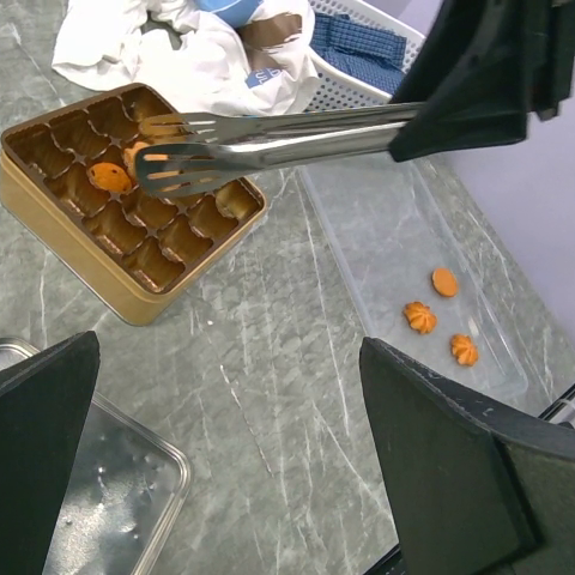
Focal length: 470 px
1. If we want the gripper farther from the cookies near [110, 179], do we nudge it right or left?
right
2. Would the square golden tin near [62, 229] remain out of reach after the fingertips travel 0.2 m straight toward it?
yes
